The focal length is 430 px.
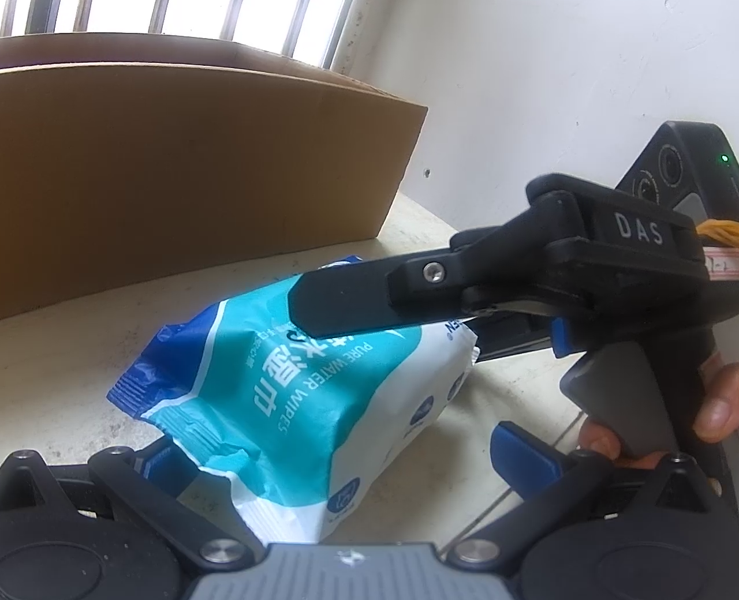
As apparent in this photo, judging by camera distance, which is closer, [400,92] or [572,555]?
[572,555]

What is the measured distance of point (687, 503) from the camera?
7.3 cm

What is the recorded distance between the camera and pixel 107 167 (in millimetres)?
189

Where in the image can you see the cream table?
(1, 386)

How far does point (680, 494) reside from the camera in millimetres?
76

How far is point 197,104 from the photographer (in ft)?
0.670

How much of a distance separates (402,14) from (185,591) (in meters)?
1.026

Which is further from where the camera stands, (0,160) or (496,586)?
(0,160)

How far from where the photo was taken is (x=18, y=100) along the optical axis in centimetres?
13.5

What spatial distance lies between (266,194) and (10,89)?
17.2cm

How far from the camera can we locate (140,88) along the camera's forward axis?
0.177m

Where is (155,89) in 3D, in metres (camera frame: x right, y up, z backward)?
(-0.104, 0.107, -0.182)

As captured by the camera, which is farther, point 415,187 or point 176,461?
point 415,187

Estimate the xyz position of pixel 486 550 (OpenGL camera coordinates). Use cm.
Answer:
(1.9, -4.0, -6.1)

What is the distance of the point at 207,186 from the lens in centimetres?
24.0

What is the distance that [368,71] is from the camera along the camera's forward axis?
0.924m

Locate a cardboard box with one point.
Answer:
[115, 191]

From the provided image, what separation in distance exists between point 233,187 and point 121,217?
7.1cm

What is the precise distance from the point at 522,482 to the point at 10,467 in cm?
13.4
